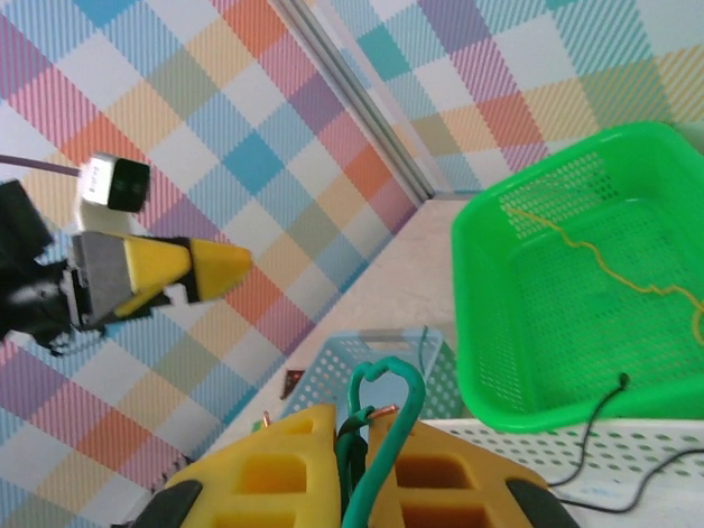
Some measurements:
Kindly provide the distance between the spot at pixel column 641, row 408 and the spot at pixel column 117, row 68. (in inches) No need to be exact. -> approx. 32 in
Kindly provide the distance between the spot at pixel column 428, row 288 and the spot at pixel column 617, row 144. (in inches) No need to be exact. -> approx. 13 in
Kindly provide the distance between the spot at pixel column 607, row 232 and the spot at pixel column 149, row 292. (in inches) No need to be exact. -> approx. 21 in
The spot at pixel column 617, row 144: more than 44 in from the lens or not? -> no
Of the two, the spot at pixel column 641, row 408 and the spot at pixel column 428, row 288, which one is farther back? -> the spot at pixel column 428, row 288
What's the distance from my viewpoint to the spot at pixel column 607, row 232, in inches? No need to be exact. -> approx. 22 in
the camera and the spot at pixel column 117, row 68 less than 16 in apart? -> no
Does the camera see the spot at pixel column 119, row 52 from a shorter distance than the spot at pixel column 149, row 292? -> no
